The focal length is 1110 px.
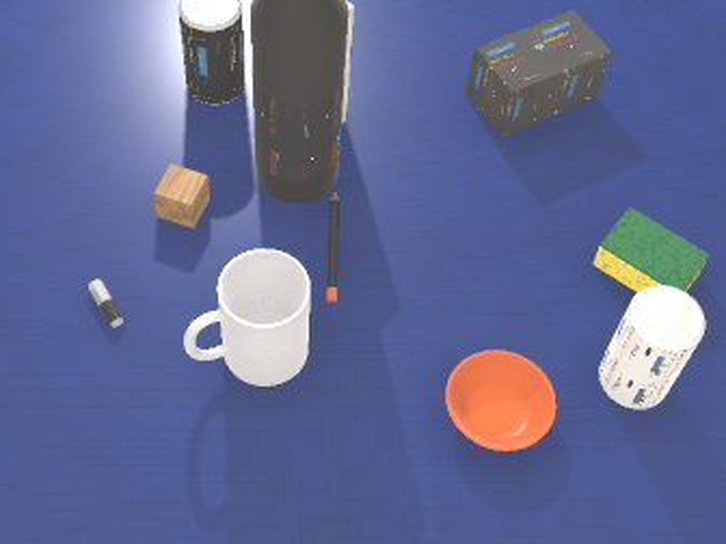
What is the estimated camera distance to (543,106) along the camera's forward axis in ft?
3.99

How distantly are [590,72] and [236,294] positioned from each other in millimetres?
472

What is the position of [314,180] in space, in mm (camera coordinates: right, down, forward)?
(-50, -94, 1131)

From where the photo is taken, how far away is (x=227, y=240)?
1128 millimetres

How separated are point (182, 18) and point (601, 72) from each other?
0.46m

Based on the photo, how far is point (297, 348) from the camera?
3.313 ft

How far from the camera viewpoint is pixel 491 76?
1.18 meters

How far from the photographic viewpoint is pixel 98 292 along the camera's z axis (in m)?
1.07

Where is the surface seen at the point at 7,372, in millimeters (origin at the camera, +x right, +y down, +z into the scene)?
(-329, 93, 1035)

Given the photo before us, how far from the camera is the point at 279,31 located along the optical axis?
0.96m

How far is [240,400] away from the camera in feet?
3.39

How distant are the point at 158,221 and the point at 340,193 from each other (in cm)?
19.0

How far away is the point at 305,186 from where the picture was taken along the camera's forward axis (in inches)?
44.70

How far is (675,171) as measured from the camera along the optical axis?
3.968 feet

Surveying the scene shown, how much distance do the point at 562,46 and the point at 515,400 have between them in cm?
40.1

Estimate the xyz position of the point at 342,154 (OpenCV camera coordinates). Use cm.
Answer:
(-2.2, -12.7, 119.6)
